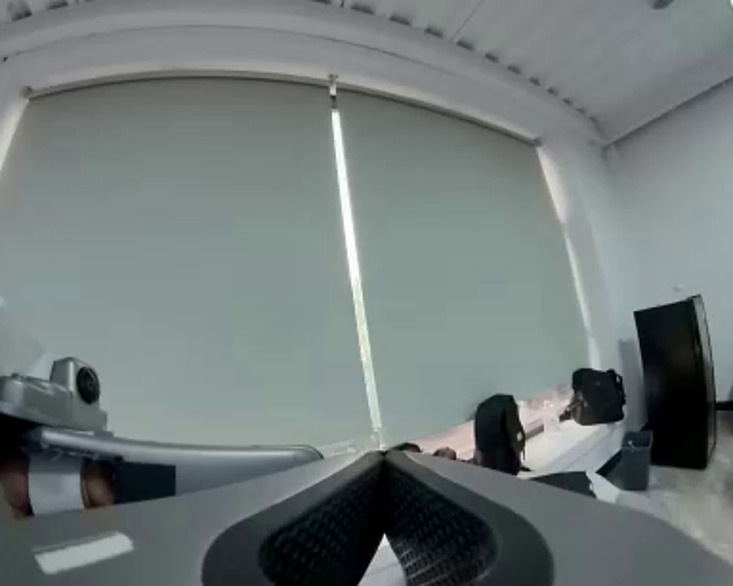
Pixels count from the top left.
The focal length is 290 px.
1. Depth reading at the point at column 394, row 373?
around 4.0 ft
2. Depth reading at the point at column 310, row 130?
around 4.4 ft
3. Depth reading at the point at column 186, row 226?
around 3.5 ft
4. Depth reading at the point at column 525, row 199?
around 6.0 ft
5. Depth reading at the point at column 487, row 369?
around 4.5 ft
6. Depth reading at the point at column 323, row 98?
around 4.7 ft
